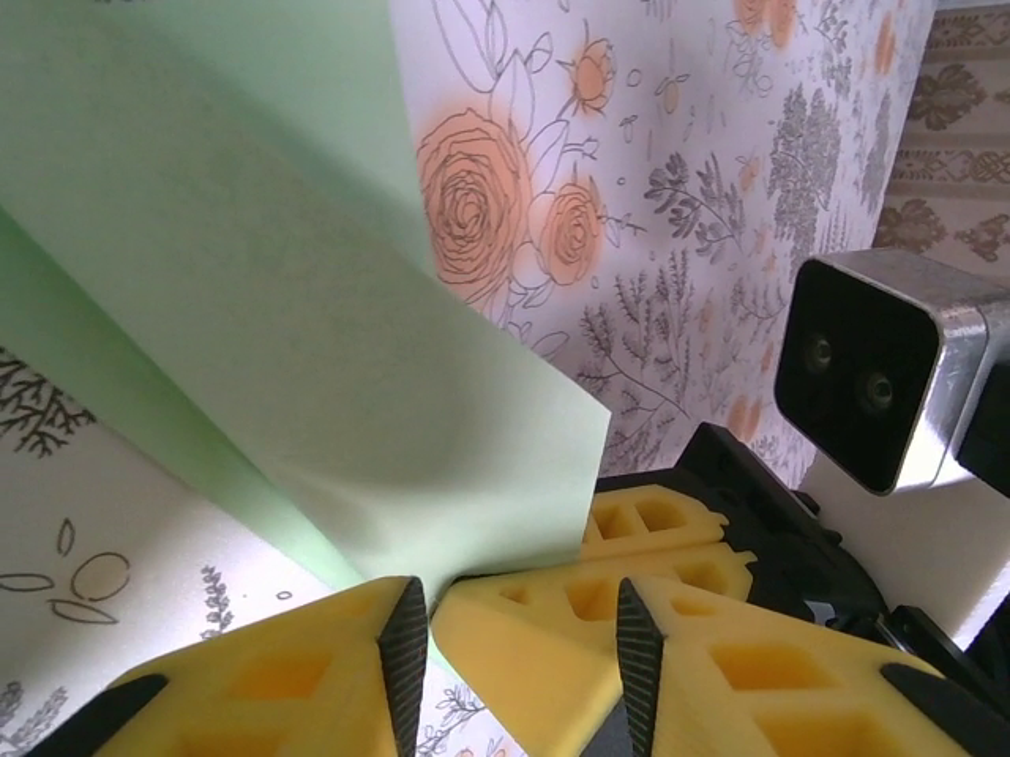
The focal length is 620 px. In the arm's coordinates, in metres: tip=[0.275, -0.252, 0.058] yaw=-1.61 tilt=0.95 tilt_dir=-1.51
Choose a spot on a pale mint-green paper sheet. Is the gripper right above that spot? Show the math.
Pale mint-green paper sheet: pixel (433, 448)
Spot straight below the gripper: (398, 543)
Gap right in the image: about 0.004 m
Gap up in the image: about 0.019 m
Image right, in the arm's axes = (cos(yaw), sin(yaw)) = (cos(-1.61), sin(-1.61)) = (-0.039, -0.999)
Image up, in the arm's axes = (-sin(yaw), cos(yaw)) = (0.999, -0.039)
Move = gap right * image right + gap up * image up = 0.004 * (-0.039, -0.999) + 0.019 * (0.999, -0.039) = (0.019, -0.005) m
Goal = tip + move = (0.275, -0.252) + (0.019, -0.005) = (0.294, -0.257) m
Length of the move = sqrt(0.019^2 + (-0.005)^2) = 0.01965 m
Lined up (within 0.02 m)? 0.01965 < 0.02, so yes
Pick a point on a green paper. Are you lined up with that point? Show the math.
Green paper: pixel (54, 327)
Spot straight below the gripper: (398, 543)
Gap right in the image: about -0.036 m
Gap up in the image: about 0.047 m
Image right, in the arm's axes = (cos(yaw), sin(yaw)) = (cos(-1.61), sin(-1.61)) = (-0.039, -0.999)
Image up, in the arm's axes = (-sin(yaw), cos(yaw)) = (0.999, -0.039)
Move = gap right * image right + gap up * image up = -0.036 * (-0.039, -0.999) + 0.047 * (0.999, -0.039) = (0.048, 0.034) m
Goal = tip + move = (0.275, -0.252) + (0.048, 0.034) = (0.323, -0.218) m
Length of the move = sqrt(0.048^2 + 0.034^2) = 0.059 m
Lined up (within 0.02 m)? 0.059 >= 0.02, so no
